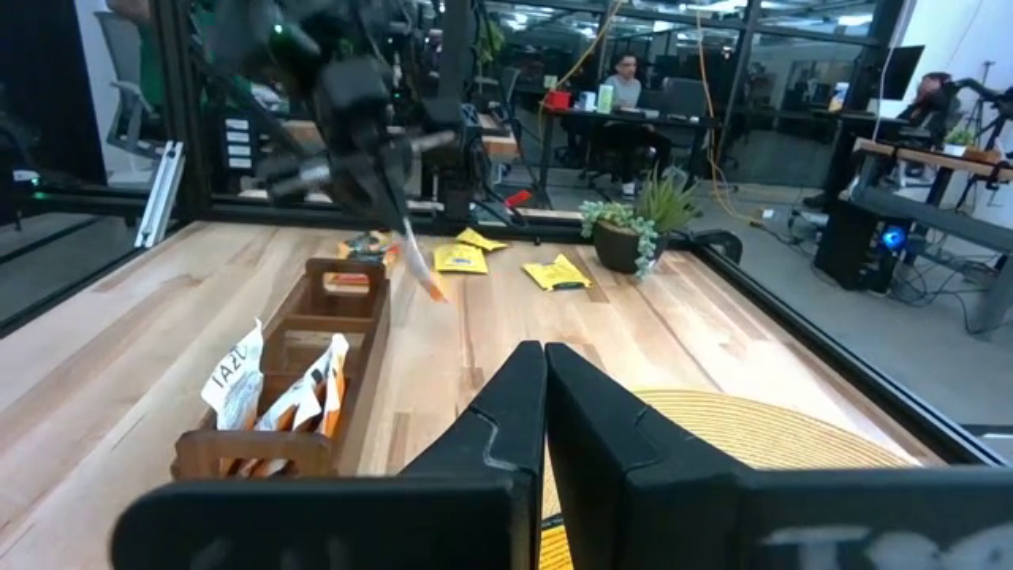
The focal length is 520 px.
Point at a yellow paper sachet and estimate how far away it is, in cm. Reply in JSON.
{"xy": [459, 258], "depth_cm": 65.5}
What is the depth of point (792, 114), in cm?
440.0
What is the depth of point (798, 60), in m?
4.263
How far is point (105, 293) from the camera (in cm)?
49.8
